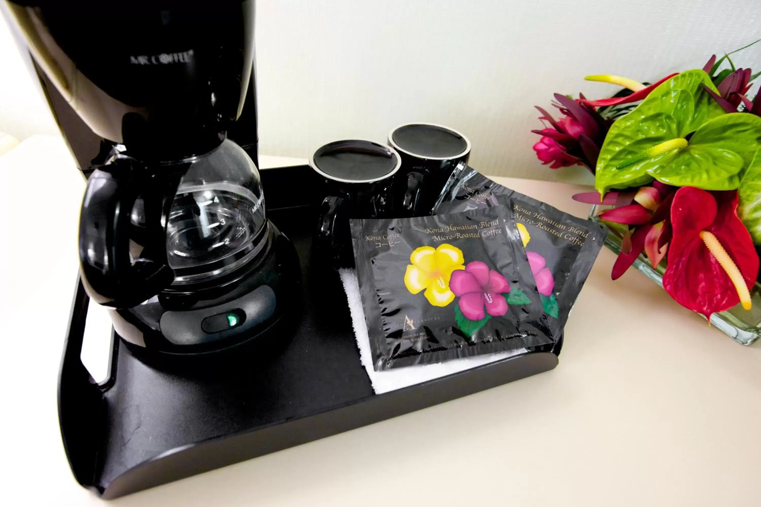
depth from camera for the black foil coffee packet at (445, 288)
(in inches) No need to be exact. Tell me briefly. The z-distance from the camera to the black foil coffee packet at (445, 288) is 16 inches.
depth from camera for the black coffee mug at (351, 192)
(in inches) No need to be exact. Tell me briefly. The z-distance from the camera to the black coffee mug at (351, 192) is 16 inches.
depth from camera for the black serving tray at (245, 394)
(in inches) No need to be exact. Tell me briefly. The z-distance from the camera to the black serving tray at (245, 394) is 14 inches.
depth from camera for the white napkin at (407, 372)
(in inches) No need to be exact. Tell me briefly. The z-distance from the camera to the white napkin at (407, 372) is 15 inches.
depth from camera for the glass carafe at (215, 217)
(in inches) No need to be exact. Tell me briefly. The z-distance from the camera to the glass carafe at (215, 217) is 16 inches.
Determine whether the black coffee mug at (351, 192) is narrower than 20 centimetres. yes
